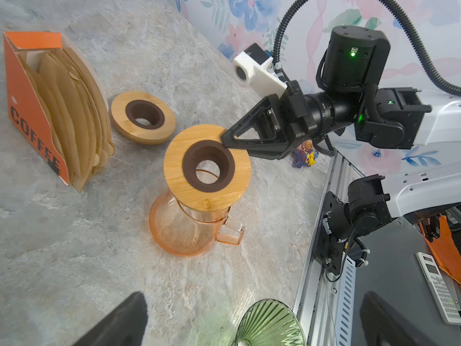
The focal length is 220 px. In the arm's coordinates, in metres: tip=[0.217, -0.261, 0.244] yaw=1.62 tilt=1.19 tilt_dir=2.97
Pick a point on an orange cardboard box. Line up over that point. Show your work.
Orange cardboard box: at (27, 116)
Spot straight below the gripper: (151, 343)
Gap right in the image ≈ -0.201 m
Gap up in the image ≈ 0.195 m
Image right, in the arm's axes = (cos(yaw), sin(yaw)) = (cos(1.62), sin(1.62)) = (-0.049, 0.999)
Image up, in the arm's axes = (-sin(yaw), cos(yaw)) = (-0.999, -0.049)
Move = gap right · image right + gap up · image up = -0.201 · (-0.049, 0.999) + 0.195 · (-0.999, -0.049) = (-0.185, -0.210) m
Goal = tip + move = (0.217, -0.261) + (-0.185, -0.210) = (0.032, -0.471) m
Length of the move = √((-0.185)² + (-0.210)²) = 0.280 m
Lined up before moving (within 0.02 m)? 0.280 ≥ 0.02, so no
